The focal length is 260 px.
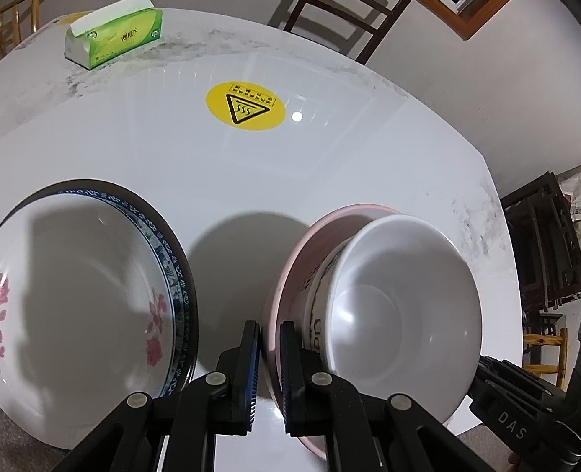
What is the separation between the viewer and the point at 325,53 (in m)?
0.438

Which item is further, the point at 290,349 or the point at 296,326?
the point at 296,326

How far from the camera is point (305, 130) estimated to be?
300 millimetres

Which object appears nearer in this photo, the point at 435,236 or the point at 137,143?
the point at 435,236

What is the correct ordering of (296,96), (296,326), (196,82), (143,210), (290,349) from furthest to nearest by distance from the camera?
1. (296,96)
2. (196,82)
3. (143,210)
4. (296,326)
5. (290,349)

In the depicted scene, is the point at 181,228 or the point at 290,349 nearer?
the point at 290,349

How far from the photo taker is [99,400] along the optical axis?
114mm

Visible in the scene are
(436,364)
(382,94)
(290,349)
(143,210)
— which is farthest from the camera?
(382,94)

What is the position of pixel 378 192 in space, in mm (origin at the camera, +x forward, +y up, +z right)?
(307, 56, 109)

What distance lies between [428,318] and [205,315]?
159mm

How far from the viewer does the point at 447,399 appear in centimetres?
10.8

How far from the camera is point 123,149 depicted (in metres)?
0.201

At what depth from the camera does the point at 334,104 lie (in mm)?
353

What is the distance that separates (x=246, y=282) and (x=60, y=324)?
154mm

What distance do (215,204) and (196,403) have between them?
179 millimetres

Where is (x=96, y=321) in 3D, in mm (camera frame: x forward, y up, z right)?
(137, -57, -136)

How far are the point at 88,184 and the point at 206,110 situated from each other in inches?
6.23

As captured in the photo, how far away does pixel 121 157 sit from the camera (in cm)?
19.7

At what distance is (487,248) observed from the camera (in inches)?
15.98

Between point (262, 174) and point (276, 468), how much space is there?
0.887 ft

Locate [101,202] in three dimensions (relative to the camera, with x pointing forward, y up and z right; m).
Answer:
(0.140, 0.026, -0.127)

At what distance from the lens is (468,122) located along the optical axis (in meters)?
1.139

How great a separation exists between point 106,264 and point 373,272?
7.36 inches
